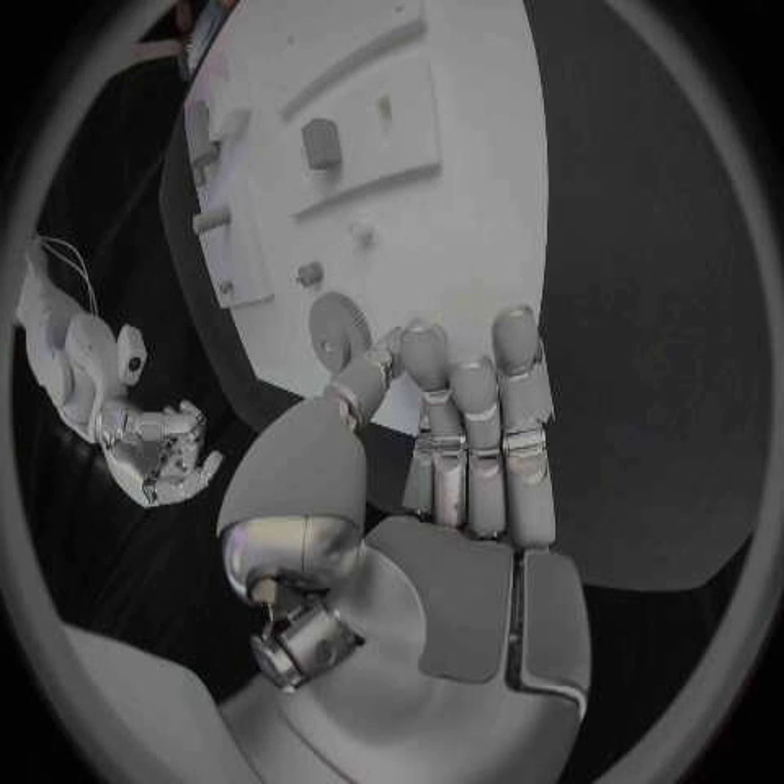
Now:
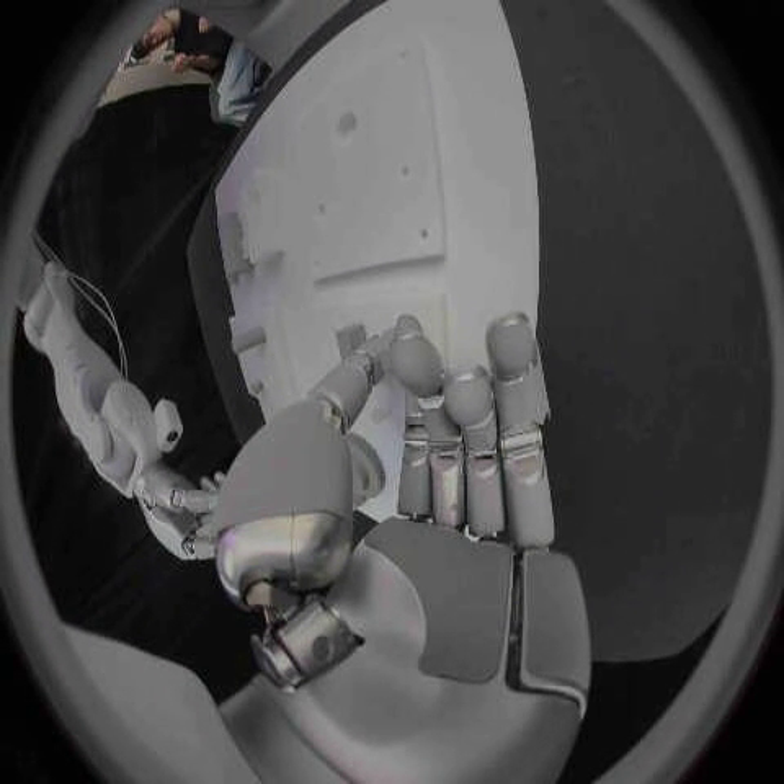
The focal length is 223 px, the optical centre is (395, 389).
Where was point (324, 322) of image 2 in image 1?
[292, 157]
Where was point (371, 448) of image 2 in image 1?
[351, 303]
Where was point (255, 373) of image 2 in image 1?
[224, 274]
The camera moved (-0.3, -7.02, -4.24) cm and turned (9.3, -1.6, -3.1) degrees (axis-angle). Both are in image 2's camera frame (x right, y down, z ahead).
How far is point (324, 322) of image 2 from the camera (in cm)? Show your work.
Same point in image 1: (292, 157)
Lens distortion: too large to triangulate
Estimated depth ≈ 18.0 cm
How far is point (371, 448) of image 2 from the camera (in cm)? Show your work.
Same point in image 1: (351, 303)
Lens distortion: too large to triangulate
Estimated depth ≈ 20.7 cm
